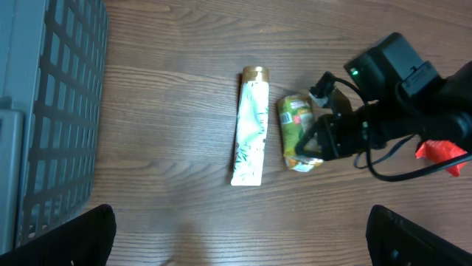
Centering the tool tip on the white tube calls for a sideways translation of 2.8 cm right.
Looking down the gripper's axis, the fingertips are behind the green packet by 32.0 cm.
The axial distance from the jaws to the white tube is 32.3 cm.
In the left-right direction, the green packet is displaced from the claw by 10.3 cm right.
